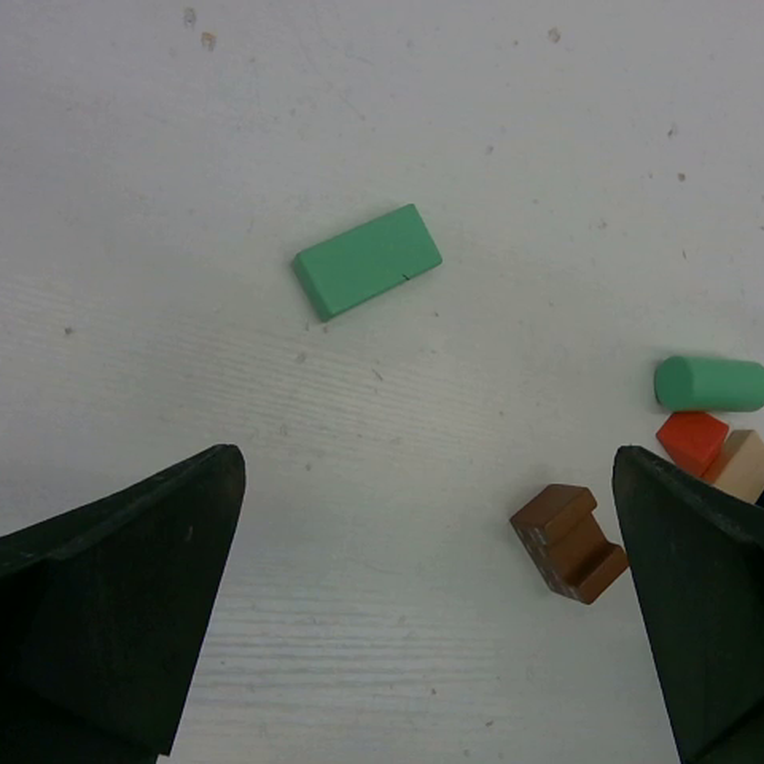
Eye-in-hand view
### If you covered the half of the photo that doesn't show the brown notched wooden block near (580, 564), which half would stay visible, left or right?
Right

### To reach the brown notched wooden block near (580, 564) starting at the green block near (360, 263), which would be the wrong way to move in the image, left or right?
Left

